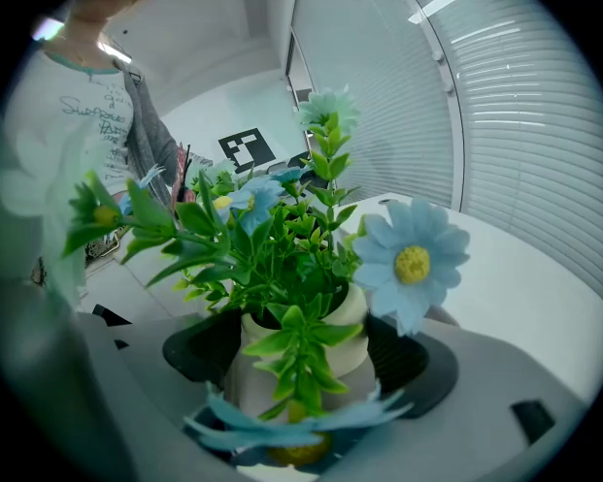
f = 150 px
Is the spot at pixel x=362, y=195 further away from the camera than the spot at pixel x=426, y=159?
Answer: Yes.
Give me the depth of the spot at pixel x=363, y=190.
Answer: 893 mm.
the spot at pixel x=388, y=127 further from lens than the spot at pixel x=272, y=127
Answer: No.
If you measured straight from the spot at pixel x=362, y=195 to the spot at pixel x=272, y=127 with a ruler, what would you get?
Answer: 1773 mm.
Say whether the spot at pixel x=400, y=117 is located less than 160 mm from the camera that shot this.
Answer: No.
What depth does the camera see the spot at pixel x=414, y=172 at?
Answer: 462 mm.
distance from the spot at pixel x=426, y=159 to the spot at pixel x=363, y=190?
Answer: 514 mm.
